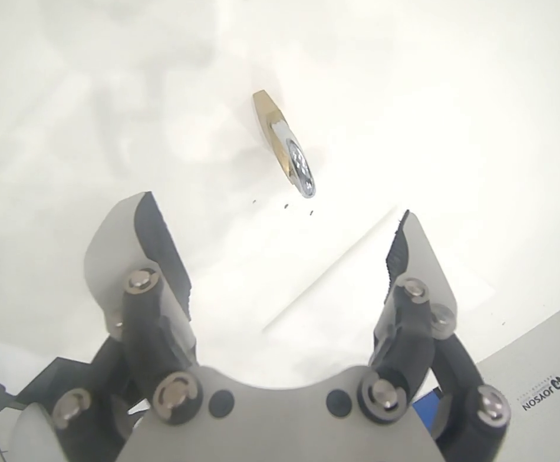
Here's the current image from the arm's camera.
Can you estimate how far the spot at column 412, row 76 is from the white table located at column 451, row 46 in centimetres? Approximately 2.9 cm.
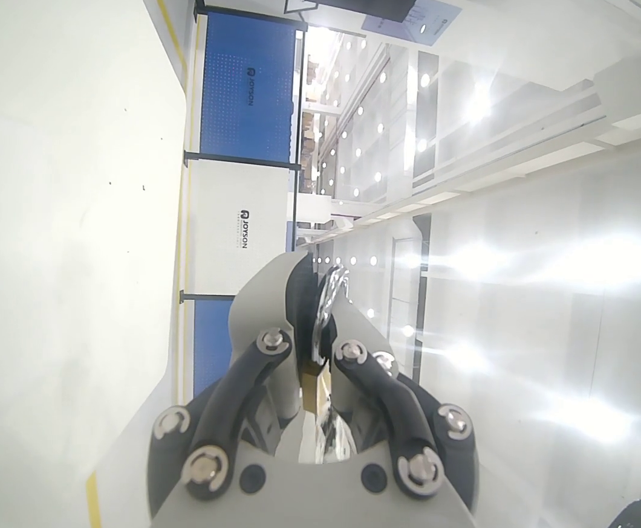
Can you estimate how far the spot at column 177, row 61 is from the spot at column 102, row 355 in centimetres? Approximately 304.3 cm.
